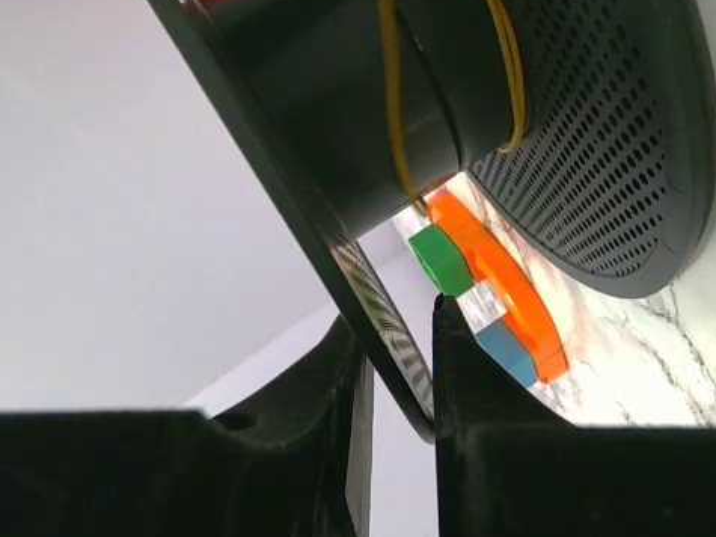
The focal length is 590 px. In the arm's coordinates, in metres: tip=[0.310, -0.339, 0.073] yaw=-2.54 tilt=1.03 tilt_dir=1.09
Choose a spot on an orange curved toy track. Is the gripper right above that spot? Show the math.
Orange curved toy track: pixel (490, 264)
Spot straight below the gripper: (594, 178)
Offset right in the picture ≈ -0.019 m
Offset up in the picture ≈ -0.166 m
Picture right, in the arm's axes = (cos(yaw), sin(yaw)) = (cos(-2.54), sin(-2.54)) = (-0.824, -0.566)
Picture up, in the arm's axes = (-sin(yaw), cos(yaw)) = (0.566, -0.824)
Move = offset right × picture right + offset up × picture up = -0.019 × (-0.824, -0.566) + (-0.166) × (0.566, -0.824) = (-0.078, 0.148) m
New position = tip + move = (0.310, -0.339) + (-0.078, 0.148) = (0.232, -0.191) m
Distance to move = √((-0.078)² + 0.148²) = 0.167 m
Lined up (within 0.02 m)? 0.167 ≥ 0.02, so no
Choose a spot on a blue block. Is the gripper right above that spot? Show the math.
Blue block: pixel (504, 341)
Spot straight below the gripper: (594, 178)
Offset right in the picture ≈ 0.017 m (measured in the arm's xy plane; from this camera angle, the point appears left of the landing spot)
Offset up in the picture ≈ -0.197 m
Picture right, in the arm's axes = (cos(yaw), sin(yaw)) = (cos(-2.54), sin(-2.54)) = (-0.824, -0.566)
Picture up, in the arm's axes = (-sin(yaw), cos(yaw)) = (0.566, -0.824)
Move = offset right × picture right + offset up × picture up = 0.017 × (-0.824, -0.566) + (-0.197) × (0.566, -0.824) = (-0.126, 0.153) m
New position = tip + move = (0.310, -0.339) + (-0.126, 0.153) = (0.184, -0.186) m
Distance to move = √((-0.126)² + 0.153²) = 0.198 m
Lined up (within 0.02 m)? 0.198 ≥ 0.02, so no
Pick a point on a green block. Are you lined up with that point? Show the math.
Green block: pixel (443, 264)
Spot straight below the gripper: (594, 178)
Offset right in the picture ≈ -0.035 m
Offset up in the picture ≈ -0.173 m
Picture right, in the arm's axes = (cos(yaw), sin(yaw)) = (cos(-2.54), sin(-2.54)) = (-0.824, -0.566)
Picture up, in the arm's axes = (-sin(yaw), cos(yaw)) = (0.566, -0.824)
Move = offset right × picture right + offset up × picture up = -0.035 × (-0.824, -0.566) + (-0.173) × (0.566, -0.824) = (-0.069, 0.162) m
New position = tip + move = (0.310, -0.339) + (-0.069, 0.162) = (0.241, -0.177) m
Distance to move = √((-0.069)² + 0.162²) = 0.176 m
Lined up (within 0.02 m)? 0.176 ≥ 0.02, so no
